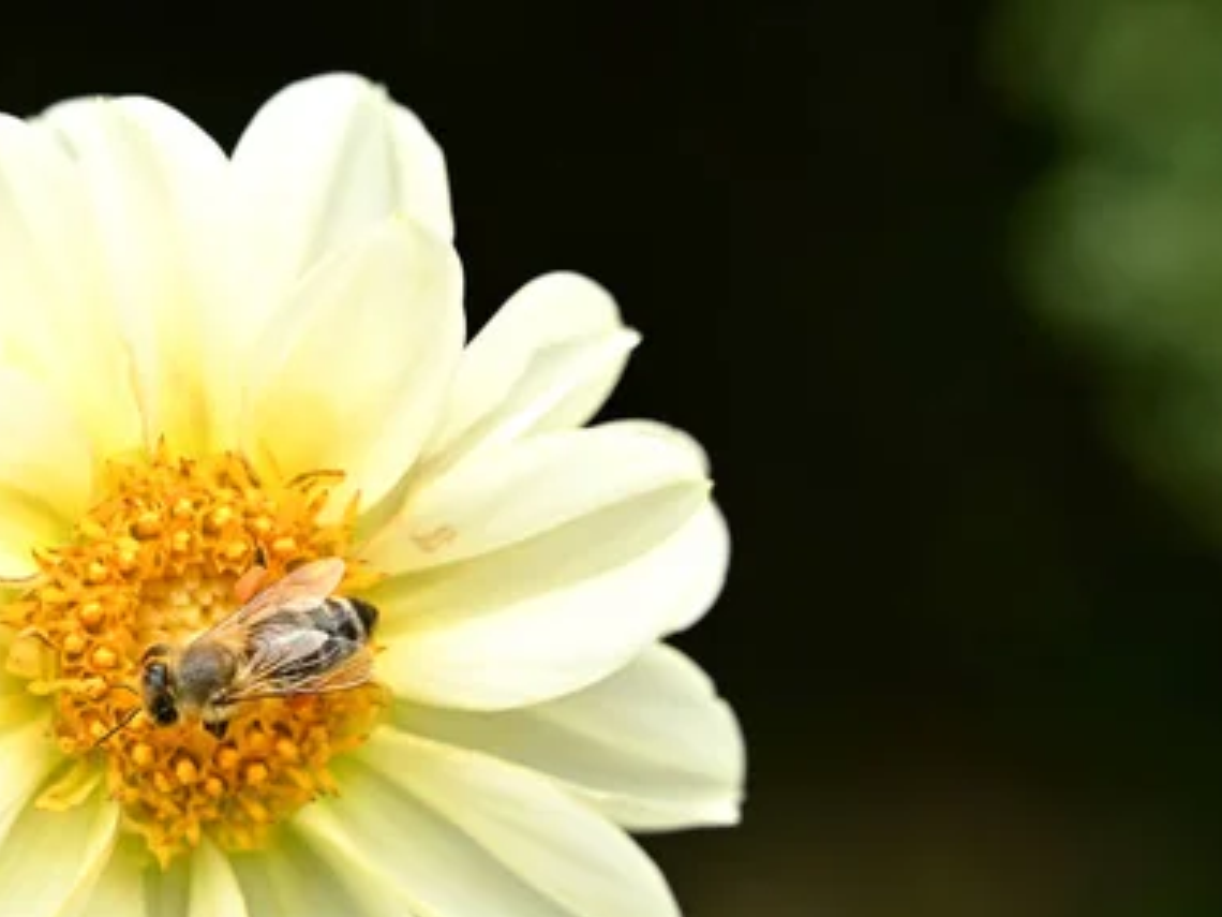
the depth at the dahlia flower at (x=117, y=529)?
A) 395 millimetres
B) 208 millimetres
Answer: B
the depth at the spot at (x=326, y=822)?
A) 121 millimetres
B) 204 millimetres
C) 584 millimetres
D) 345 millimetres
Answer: B
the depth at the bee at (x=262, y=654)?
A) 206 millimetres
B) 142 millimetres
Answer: A
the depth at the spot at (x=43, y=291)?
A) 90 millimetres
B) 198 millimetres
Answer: B
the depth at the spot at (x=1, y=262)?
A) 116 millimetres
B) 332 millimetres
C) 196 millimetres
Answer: C
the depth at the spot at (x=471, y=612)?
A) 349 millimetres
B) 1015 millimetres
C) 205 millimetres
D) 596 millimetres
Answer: C
